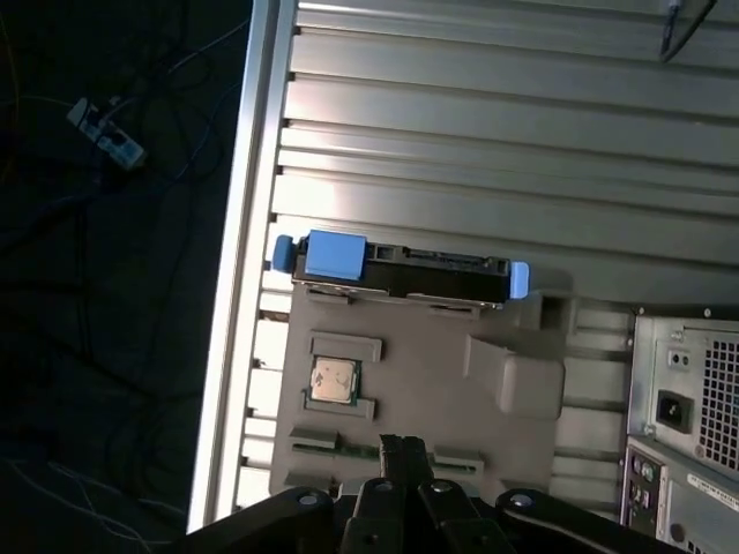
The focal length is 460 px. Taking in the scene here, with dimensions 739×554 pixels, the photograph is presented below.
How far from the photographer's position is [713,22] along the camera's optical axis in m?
0.37

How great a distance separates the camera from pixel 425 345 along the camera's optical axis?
0.36m

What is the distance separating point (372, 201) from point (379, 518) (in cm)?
29.9

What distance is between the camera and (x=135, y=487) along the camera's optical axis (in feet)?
3.89

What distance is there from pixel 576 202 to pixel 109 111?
126.4 centimetres

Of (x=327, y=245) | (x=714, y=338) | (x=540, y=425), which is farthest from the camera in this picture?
(x=540, y=425)

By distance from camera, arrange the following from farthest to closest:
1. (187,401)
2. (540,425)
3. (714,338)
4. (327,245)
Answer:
(187,401), (540,425), (714,338), (327,245)

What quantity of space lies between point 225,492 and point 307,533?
30.5cm

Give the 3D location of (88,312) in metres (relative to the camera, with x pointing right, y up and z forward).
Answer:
(-0.735, -0.076, 1.183)

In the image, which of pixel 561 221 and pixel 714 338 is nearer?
pixel 714 338

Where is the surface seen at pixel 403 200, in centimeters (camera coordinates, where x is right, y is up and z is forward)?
(2.7, 6.7, 37.0)

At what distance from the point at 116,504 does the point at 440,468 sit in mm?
1203

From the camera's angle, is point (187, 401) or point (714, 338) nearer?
point (714, 338)

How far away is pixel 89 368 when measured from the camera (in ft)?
3.88

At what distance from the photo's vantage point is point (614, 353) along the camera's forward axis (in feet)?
1.18

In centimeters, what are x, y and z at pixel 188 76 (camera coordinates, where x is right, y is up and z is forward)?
(-48.4, 55.3, 121.2)

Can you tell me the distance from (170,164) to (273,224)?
97.5cm

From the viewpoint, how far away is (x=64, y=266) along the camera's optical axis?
3.895 ft

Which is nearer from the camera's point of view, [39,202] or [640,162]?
[640,162]

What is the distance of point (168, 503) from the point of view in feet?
3.88

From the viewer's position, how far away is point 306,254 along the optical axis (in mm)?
217

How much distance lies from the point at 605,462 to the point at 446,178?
0.26 metres

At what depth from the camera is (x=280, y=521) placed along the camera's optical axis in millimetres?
98
